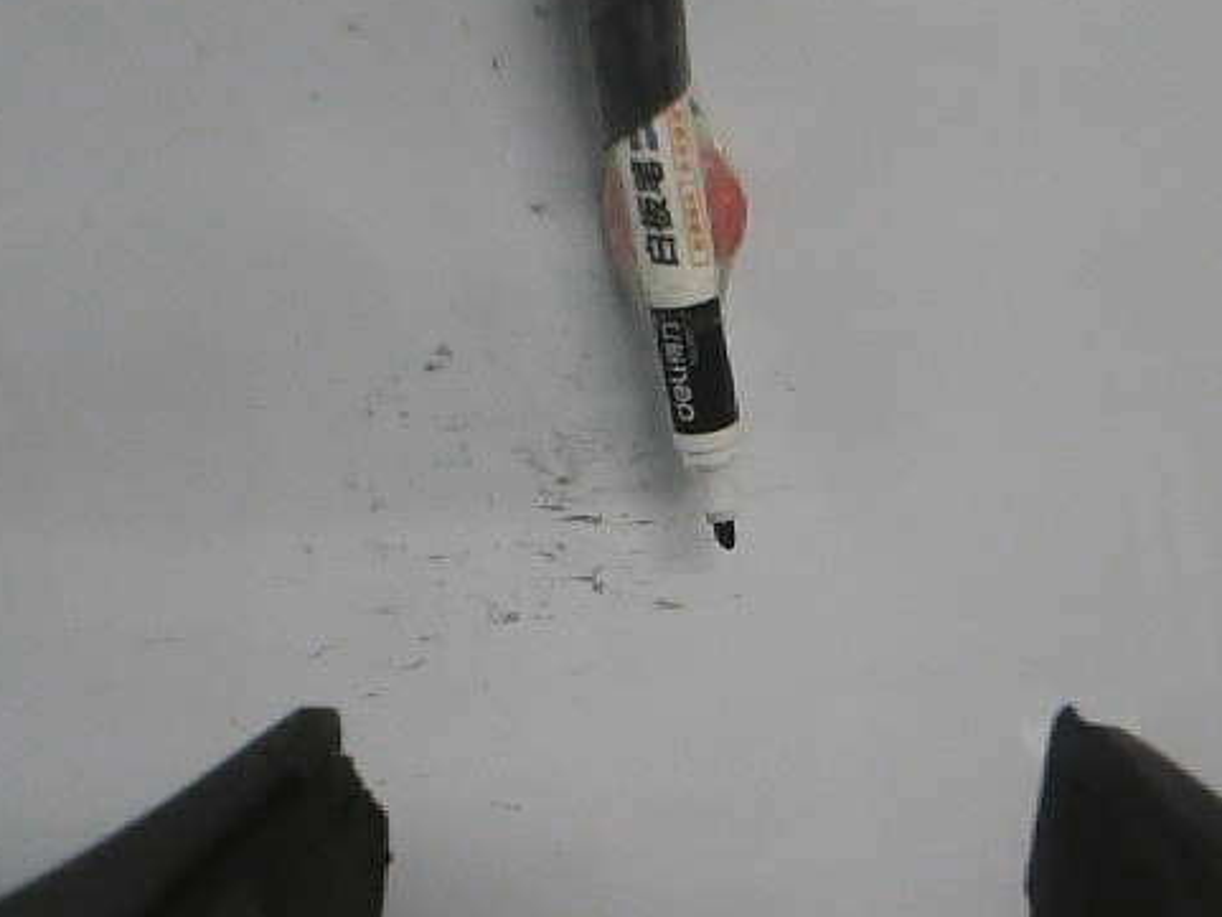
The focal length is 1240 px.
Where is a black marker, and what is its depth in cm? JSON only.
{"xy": [626, 46], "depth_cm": 22.8}
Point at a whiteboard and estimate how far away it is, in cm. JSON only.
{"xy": [1129, 318], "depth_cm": 28.1}
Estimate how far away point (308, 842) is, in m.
0.098
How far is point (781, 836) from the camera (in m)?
0.338
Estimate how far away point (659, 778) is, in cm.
32.8
